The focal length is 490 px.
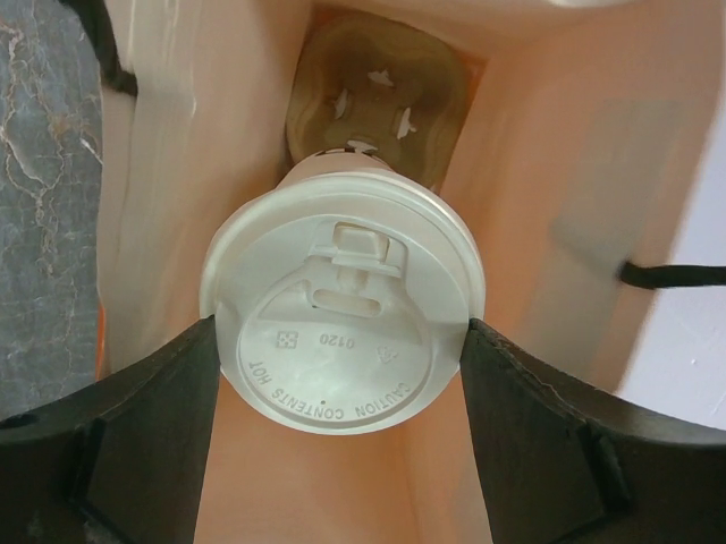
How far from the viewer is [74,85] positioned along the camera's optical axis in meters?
0.26

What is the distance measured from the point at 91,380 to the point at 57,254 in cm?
10.1

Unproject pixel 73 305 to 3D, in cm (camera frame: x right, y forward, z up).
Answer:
(-18.8, 31.0, -2.2)

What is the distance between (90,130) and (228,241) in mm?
197

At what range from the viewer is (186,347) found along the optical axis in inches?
4.49

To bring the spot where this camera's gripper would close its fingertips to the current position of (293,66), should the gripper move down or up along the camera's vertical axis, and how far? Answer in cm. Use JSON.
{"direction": "up", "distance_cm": 12.8}

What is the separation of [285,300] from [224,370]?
0.099 feet

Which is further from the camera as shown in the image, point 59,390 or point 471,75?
point 59,390

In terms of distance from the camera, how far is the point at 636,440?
0.200ft

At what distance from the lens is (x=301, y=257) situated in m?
0.13

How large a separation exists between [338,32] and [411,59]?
0.140 feet

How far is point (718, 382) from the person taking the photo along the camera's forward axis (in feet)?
1.77

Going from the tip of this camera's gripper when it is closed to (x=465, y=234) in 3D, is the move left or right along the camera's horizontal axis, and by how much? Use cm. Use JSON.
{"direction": "right", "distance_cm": 3.5}

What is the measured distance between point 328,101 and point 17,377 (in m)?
0.27

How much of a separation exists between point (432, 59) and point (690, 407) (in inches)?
20.07

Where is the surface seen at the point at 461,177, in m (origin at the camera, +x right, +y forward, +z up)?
(0.054, 0.275, 0.053)

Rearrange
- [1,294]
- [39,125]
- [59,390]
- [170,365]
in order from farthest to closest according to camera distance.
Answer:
[59,390] > [1,294] > [39,125] > [170,365]

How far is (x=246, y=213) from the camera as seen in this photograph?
0.13m

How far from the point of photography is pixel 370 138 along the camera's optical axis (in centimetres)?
28.5

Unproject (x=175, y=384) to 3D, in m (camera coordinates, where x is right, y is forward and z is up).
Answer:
(-0.040, 0.102, -0.024)

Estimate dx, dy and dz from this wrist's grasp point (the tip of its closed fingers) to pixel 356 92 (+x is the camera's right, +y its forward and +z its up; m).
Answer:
(0.003, 0.131, 0.120)

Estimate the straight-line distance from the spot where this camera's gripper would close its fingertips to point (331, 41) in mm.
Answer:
189

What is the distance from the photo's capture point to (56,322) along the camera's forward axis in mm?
308

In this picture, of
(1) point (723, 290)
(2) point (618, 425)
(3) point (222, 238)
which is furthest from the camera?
(1) point (723, 290)

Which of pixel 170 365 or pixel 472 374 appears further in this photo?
pixel 472 374

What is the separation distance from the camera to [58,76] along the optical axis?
25.3cm

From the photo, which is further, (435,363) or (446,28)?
(446,28)
